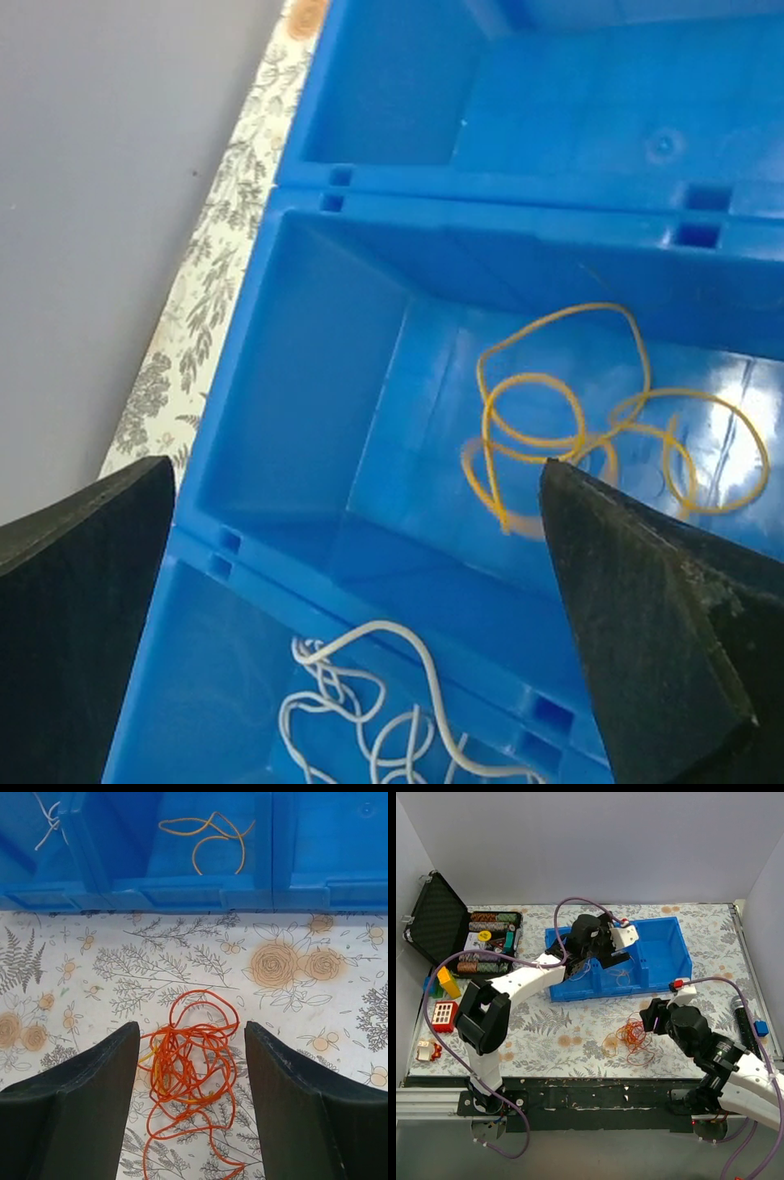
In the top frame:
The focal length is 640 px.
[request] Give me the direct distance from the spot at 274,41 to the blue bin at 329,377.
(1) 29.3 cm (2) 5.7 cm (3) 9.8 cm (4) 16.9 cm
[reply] (1) 29.3 cm
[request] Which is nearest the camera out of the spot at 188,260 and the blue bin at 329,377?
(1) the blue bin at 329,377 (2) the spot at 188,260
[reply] (1) the blue bin at 329,377
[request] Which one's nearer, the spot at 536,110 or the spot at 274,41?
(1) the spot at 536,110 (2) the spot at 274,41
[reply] (1) the spot at 536,110
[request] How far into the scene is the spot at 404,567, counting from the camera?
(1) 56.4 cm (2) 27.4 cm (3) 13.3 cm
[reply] (2) 27.4 cm
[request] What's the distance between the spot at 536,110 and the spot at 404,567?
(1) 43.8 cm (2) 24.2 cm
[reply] (2) 24.2 cm
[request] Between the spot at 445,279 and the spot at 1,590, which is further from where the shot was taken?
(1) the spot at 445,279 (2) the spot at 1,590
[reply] (1) the spot at 445,279
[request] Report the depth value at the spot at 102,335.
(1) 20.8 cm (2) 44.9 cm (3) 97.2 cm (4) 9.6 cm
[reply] (2) 44.9 cm
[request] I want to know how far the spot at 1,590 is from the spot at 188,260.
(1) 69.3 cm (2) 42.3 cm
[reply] (2) 42.3 cm
